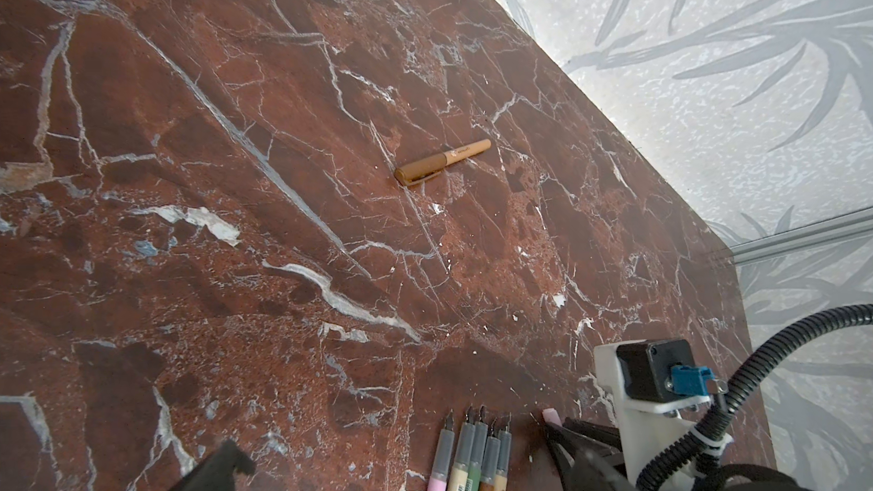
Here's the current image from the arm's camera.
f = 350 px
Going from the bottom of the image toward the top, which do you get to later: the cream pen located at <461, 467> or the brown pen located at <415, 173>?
the brown pen
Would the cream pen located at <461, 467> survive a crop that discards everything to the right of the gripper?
no
